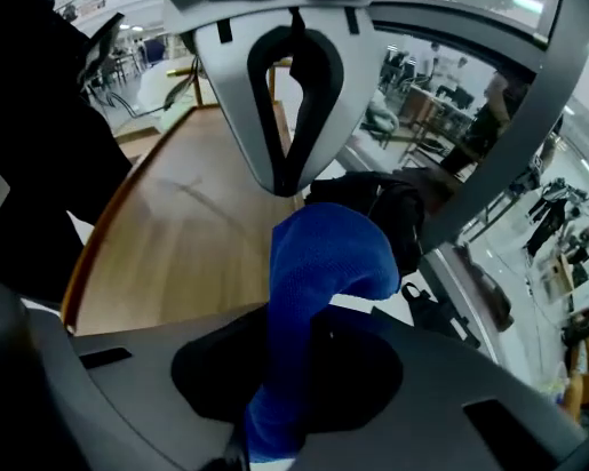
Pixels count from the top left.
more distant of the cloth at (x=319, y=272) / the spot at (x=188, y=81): spot at (x=188, y=81)
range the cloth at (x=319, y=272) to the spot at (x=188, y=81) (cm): 135.3
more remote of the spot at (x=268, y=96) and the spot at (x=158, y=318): spot at (x=158, y=318)
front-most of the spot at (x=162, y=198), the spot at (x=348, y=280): spot at (x=348, y=280)
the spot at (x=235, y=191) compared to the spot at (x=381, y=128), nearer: spot at (x=235, y=191)
